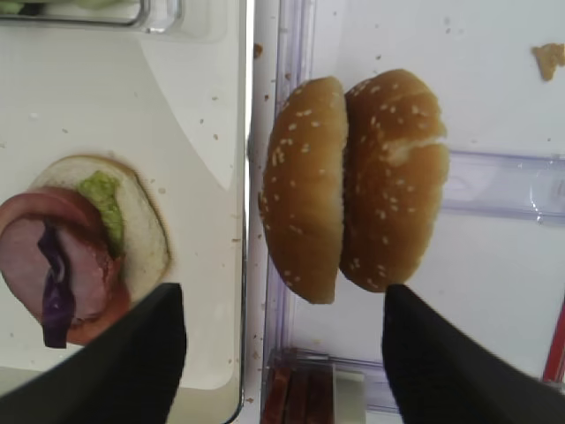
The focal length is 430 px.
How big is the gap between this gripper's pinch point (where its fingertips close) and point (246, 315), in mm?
156

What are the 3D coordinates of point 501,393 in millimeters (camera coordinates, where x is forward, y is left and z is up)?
(69, -34, -31)

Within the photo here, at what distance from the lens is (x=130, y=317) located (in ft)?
0.32

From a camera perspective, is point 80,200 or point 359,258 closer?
point 359,258

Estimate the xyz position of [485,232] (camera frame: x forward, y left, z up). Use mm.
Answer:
(238, -110, -19)

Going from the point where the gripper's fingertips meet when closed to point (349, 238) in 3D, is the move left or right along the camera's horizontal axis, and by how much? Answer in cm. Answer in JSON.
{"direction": "right", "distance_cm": 2.5}

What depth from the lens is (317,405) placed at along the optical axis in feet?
0.75

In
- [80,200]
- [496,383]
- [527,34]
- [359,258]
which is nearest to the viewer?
[496,383]

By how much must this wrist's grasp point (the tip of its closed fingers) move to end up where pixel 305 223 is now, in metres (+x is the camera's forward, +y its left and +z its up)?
(0.027, -0.007, 0.025)

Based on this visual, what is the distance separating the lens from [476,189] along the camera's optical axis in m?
0.23

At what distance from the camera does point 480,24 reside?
0.21 meters

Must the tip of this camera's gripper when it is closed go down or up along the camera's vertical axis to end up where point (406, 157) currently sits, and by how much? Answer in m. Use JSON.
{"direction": "up", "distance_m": 0.046}

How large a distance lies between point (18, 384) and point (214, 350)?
5.27 inches

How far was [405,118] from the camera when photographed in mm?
145

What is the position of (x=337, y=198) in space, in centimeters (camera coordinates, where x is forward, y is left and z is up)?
(14.3, -1.7, 0.0)

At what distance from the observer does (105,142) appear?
0.793 feet

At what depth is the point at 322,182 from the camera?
5.57 inches

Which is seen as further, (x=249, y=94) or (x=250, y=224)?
(x=250, y=224)

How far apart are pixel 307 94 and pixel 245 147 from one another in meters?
0.08

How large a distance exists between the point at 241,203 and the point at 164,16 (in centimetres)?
10.5

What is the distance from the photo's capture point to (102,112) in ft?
0.78

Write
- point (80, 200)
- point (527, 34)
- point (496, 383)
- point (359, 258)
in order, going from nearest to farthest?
1. point (496, 383)
2. point (359, 258)
3. point (527, 34)
4. point (80, 200)

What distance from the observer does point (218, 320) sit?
269 mm

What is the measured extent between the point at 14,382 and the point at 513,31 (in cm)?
36.2

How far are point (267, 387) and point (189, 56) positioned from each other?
0.598ft

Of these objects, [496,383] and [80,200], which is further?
[80,200]

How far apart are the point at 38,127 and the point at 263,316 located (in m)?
0.17
